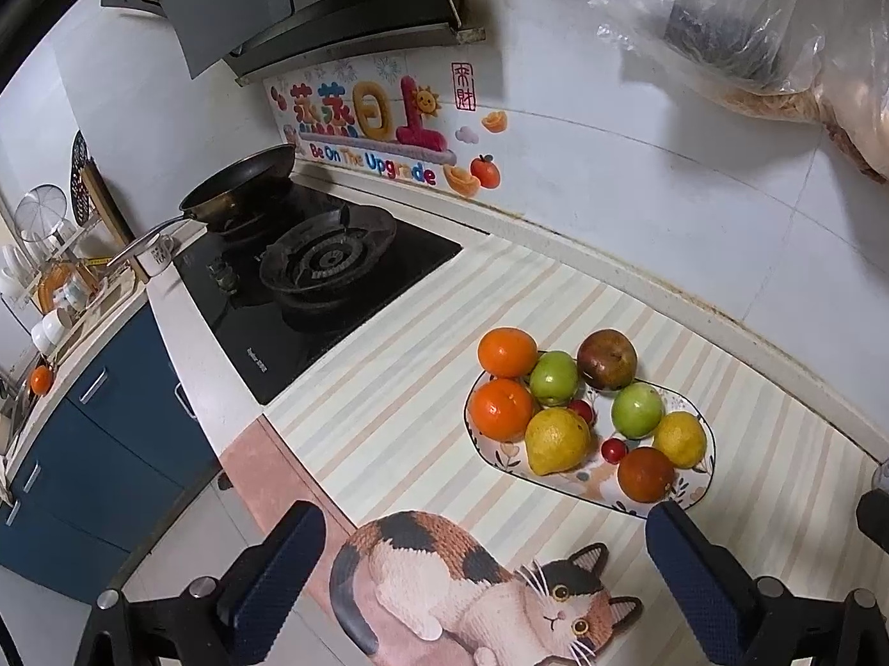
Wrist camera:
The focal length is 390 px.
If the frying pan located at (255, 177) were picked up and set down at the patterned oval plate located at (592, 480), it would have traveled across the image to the right.
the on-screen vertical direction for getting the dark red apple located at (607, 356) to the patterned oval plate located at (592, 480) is down
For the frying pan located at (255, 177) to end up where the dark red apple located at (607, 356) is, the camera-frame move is 0.575 m to the right, 0.388 m down and 0.228 m back.
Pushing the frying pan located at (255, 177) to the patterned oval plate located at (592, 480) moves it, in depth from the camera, closer
